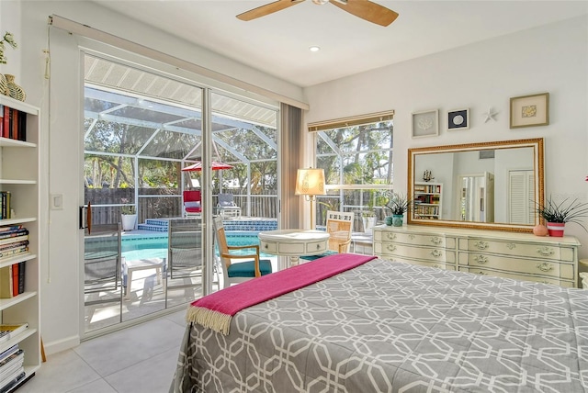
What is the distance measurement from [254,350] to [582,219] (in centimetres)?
313

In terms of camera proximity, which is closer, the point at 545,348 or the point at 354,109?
the point at 545,348

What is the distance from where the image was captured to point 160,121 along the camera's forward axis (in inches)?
127

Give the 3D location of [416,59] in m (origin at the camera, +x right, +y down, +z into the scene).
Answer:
(1.43, -1.60, 3.65)

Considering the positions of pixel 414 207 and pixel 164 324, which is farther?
pixel 414 207

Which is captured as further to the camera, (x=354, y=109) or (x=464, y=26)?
(x=354, y=109)

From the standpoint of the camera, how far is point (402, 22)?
2.86 m

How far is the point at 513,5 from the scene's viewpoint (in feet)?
8.59

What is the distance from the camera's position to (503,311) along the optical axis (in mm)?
1438

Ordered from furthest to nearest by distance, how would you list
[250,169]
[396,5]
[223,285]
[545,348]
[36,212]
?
[250,169]
[223,285]
[396,5]
[36,212]
[545,348]

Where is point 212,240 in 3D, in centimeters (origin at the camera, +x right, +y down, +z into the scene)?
(-90, 48, 348)

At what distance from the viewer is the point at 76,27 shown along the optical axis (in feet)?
7.78

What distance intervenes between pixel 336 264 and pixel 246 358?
1.08m

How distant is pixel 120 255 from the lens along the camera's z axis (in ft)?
9.56

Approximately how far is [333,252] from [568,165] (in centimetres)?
244

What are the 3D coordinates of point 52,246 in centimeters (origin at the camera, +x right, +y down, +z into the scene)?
(-184, 38, 240)

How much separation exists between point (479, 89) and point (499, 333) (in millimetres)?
2874

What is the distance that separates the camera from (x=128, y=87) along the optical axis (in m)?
2.99

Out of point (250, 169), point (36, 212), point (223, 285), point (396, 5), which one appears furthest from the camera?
point (250, 169)

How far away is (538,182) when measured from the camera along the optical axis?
2951 millimetres

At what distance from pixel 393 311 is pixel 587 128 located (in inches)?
107

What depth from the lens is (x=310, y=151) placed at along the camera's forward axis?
4.65 meters

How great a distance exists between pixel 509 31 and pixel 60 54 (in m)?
3.98
